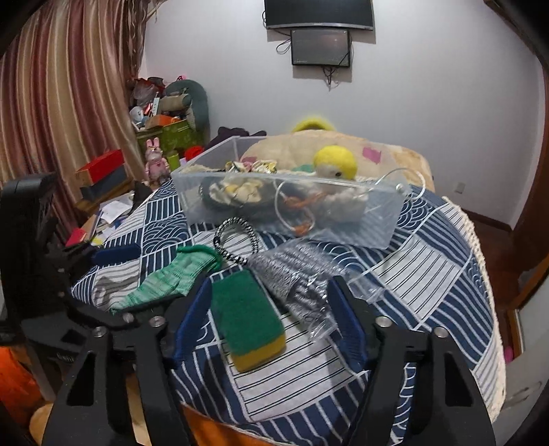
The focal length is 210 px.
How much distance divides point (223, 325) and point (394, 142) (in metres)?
1.628

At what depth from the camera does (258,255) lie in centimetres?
18.9

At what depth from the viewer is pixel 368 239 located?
7.87 inches

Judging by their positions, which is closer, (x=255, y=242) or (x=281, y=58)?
(x=255, y=242)

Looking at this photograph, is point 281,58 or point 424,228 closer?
point 424,228

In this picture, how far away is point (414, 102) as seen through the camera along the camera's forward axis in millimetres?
1012

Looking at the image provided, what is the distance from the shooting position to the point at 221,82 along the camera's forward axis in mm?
1414

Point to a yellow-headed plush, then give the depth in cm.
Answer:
(334, 163), 20.5 cm

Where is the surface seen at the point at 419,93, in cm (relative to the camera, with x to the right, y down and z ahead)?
(103.5, -92.1, 95.3)

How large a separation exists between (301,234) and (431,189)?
0.679 m

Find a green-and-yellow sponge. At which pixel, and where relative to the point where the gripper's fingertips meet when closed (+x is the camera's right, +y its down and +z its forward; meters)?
[250,318], offset (-0.012, 0.022, -0.002)

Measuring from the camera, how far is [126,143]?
1393 millimetres

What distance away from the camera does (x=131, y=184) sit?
1028 millimetres

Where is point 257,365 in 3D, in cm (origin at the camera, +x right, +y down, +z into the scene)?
(-0.7, 9.3, 12.2)

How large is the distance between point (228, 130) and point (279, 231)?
2.725 feet

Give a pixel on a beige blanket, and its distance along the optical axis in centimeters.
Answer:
(395,154), 67.6 centimeters

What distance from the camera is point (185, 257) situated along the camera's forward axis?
0.654ft

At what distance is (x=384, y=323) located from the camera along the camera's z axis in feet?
0.232

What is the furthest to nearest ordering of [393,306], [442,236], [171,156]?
[171,156]
[442,236]
[393,306]

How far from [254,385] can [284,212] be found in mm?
160
